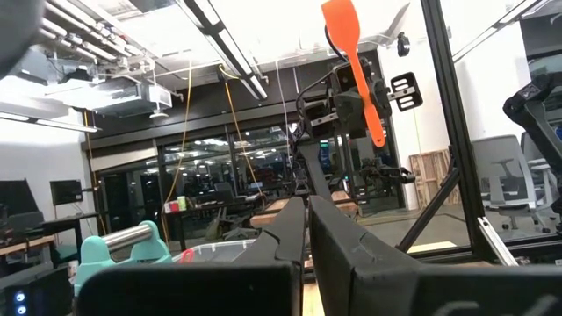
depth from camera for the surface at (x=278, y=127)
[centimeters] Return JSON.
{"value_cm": 525.3}
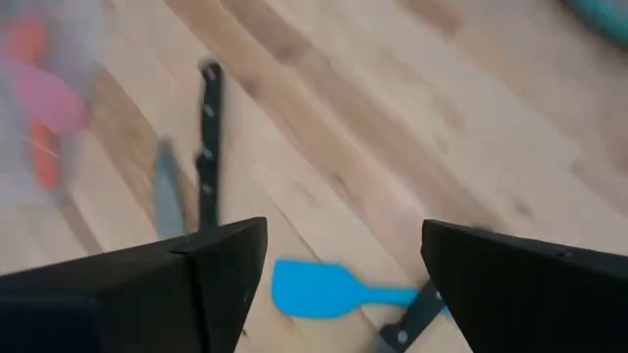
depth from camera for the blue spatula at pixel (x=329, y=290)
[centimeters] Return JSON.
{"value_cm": 23.5}
